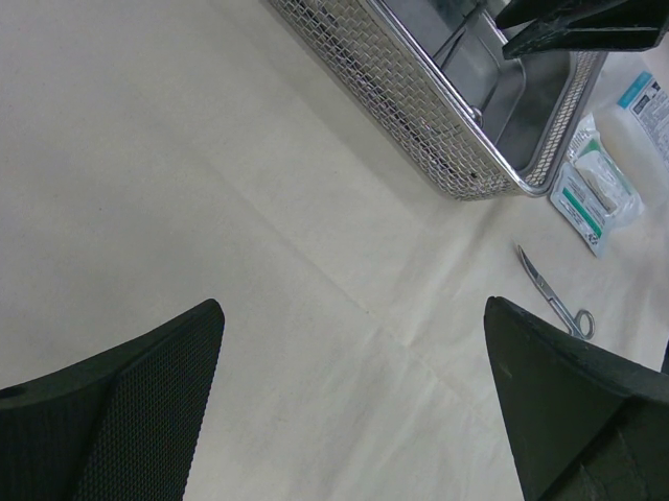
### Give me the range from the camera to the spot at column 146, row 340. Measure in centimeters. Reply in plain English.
The z-distance from the camera to the spot at column 146, row 340 is 10.7 cm.

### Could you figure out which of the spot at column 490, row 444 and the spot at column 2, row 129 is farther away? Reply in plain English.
Of the two, the spot at column 490, row 444 and the spot at column 2, row 129, the farther is the spot at column 490, row 444.

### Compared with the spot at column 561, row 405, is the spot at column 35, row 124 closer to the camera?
No

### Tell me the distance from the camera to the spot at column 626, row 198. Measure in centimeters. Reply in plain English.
Relative to the camera, the spot at column 626, row 198 sits at a depth of 44.4 cm.

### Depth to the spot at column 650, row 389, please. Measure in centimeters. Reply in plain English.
The z-distance from the camera to the spot at column 650, row 389 is 7.1 cm.

